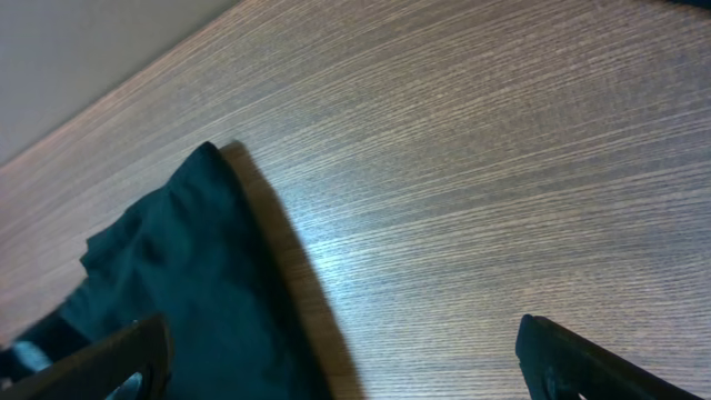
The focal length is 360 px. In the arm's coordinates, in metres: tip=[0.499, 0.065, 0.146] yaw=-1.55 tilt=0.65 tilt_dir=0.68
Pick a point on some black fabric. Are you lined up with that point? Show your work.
Black fabric: at (179, 262)
Going straight down, the gripper lands at: (452, 268)
Error right in the image ≈ -0.235 m
Error up in the image ≈ -0.007 m
Image right, in the arm's axes = (cos(yaw), sin(yaw)) = (cos(-1.55), sin(-1.55)) = (0.021, -1.000)
Image up, in the arm's axes = (-sin(yaw), cos(yaw)) = (1.000, 0.021)
Move = error right × image right + error up × image up = -0.235 × (0.021, -1.000) + (-0.007) × (1.000, 0.021) = (-0.012, 0.235) m
Target = tip + move = (0.499, 0.065) + (-0.012, 0.235) = (0.487, 0.300) m
Length of the move = √((-0.012)² + 0.235²) = 0.235 m
Lined up (within 0.02 m)? 0.235 ≥ 0.02, so no
